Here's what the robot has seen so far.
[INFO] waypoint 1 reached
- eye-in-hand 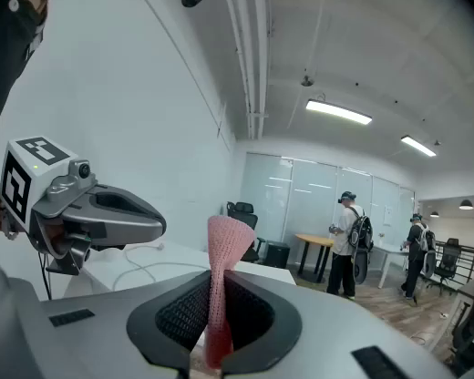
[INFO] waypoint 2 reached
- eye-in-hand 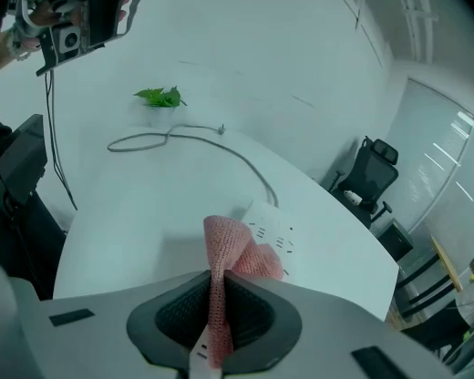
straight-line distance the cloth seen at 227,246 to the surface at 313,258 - 0.6 feet
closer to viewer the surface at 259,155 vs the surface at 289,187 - the surface at 289,187
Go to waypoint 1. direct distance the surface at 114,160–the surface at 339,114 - 10.0 feet
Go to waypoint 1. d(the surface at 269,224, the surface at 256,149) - 5.9 feet
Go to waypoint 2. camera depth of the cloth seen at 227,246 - 0.3 feet
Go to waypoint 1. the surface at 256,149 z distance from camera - 10.8 feet
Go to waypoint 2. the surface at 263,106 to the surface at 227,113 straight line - 0.8 feet
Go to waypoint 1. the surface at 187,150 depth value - 4.0 feet
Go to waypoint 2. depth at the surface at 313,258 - 0.6 feet
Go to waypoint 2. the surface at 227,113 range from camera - 2.4 feet
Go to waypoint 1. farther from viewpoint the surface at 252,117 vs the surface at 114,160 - the surface at 252,117
